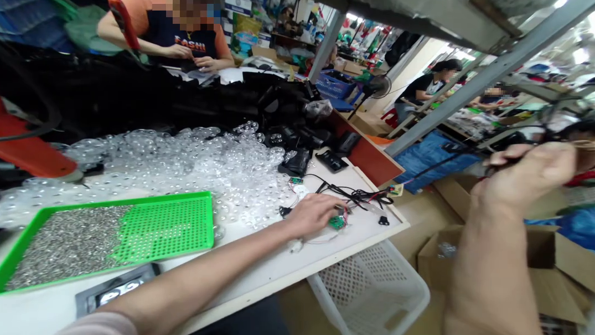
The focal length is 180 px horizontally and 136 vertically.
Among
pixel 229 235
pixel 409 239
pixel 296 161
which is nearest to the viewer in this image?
pixel 229 235

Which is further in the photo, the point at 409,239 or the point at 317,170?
the point at 409,239

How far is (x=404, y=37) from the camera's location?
81.55 inches

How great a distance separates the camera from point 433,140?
165.6cm

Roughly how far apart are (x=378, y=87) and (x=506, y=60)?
1.647 m

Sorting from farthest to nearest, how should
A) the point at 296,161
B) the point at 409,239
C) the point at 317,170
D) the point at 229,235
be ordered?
the point at 409,239, the point at 317,170, the point at 296,161, the point at 229,235

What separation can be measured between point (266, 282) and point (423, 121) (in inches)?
24.73

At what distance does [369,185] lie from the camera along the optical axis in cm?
59.2

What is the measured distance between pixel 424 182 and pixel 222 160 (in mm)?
1873

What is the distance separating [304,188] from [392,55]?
2.898 meters

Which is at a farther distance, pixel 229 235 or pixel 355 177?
pixel 355 177

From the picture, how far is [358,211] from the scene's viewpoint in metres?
0.503

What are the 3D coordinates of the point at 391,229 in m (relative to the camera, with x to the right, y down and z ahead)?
(0.260, 0.226, 0.490)

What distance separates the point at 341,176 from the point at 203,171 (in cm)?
41.5

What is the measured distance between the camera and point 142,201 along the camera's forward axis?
390 millimetres

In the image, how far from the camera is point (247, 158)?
18.77 inches

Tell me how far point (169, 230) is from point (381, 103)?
375.0 centimetres

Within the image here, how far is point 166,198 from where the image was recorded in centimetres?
39.8

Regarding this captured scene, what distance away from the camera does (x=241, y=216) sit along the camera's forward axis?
16.22 inches

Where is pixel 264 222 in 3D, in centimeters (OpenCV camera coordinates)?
(-7.5, 16.5, 41.6)

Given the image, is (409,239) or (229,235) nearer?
(229,235)

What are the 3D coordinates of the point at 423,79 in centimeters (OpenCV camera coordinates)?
(174.7, -160.5, 228.8)

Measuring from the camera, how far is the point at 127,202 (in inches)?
15.28
